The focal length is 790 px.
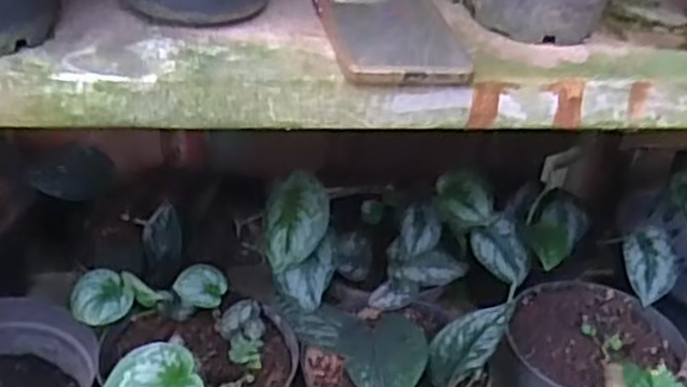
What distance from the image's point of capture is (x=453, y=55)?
0.462 metres

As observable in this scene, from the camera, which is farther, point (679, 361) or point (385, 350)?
point (679, 361)

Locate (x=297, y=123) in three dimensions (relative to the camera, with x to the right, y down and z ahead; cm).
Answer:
(-2.7, -4.1, 46.2)

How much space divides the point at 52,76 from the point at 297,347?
1.251 feet

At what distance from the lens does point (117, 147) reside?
0.982 m

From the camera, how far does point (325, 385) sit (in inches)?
27.83

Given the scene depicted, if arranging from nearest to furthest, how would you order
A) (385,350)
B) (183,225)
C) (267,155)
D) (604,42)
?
(604,42) < (385,350) < (183,225) < (267,155)

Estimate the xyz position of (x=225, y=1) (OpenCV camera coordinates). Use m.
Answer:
(-0.068, -0.111, 0.468)

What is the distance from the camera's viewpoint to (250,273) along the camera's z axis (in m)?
0.821

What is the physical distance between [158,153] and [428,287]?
41.2cm

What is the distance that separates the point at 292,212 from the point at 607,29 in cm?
32.4

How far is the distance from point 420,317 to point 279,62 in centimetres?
38.4

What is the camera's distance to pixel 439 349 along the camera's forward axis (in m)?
0.672

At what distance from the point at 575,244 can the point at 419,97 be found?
0.480 m

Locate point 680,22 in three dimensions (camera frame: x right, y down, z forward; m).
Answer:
(0.250, -0.127, 0.582)

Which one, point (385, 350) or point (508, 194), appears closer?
point (385, 350)

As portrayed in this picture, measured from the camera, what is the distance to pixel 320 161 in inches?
40.90

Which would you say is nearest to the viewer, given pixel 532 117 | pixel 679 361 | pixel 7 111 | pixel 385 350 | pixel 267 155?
pixel 7 111

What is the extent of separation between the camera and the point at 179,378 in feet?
1.925

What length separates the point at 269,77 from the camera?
1.450 feet

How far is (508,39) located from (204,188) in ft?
1.472

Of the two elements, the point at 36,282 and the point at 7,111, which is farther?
the point at 36,282

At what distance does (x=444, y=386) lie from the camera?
67.3cm
